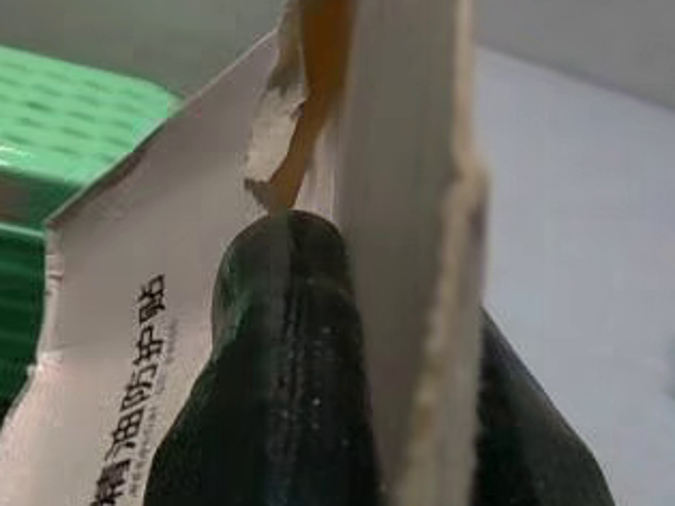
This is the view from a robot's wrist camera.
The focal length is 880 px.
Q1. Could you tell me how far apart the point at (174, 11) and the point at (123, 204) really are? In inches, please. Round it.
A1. 31 inches

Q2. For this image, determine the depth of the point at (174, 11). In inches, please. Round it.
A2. 36 inches

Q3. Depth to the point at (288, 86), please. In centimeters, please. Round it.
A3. 14 centimeters

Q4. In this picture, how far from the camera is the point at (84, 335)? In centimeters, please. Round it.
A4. 17 centimeters

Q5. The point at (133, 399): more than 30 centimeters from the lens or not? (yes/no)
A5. no

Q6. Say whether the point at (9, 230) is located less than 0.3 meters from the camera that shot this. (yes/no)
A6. no

